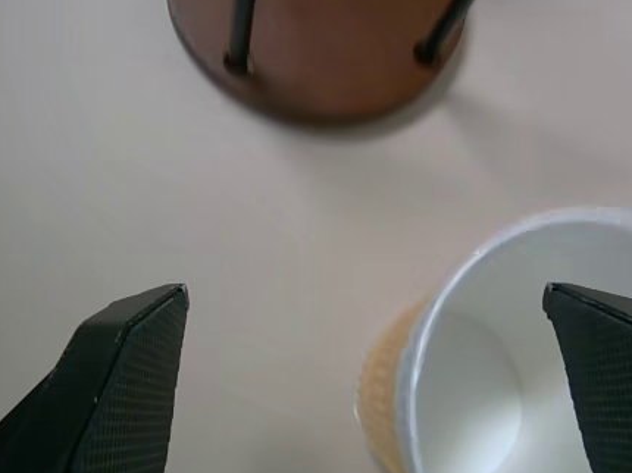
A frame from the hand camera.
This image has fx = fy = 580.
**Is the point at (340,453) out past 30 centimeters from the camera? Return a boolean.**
False

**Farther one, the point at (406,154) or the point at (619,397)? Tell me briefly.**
It's the point at (406,154).

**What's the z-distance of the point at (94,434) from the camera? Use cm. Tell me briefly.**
Roughly 6.3 centimeters.

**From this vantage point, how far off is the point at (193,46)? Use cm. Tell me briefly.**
The point at (193,46) sits about 19.2 centimeters away.

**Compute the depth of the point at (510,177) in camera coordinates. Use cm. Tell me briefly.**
The depth is 21.0 centimeters.

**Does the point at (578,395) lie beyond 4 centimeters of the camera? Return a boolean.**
True

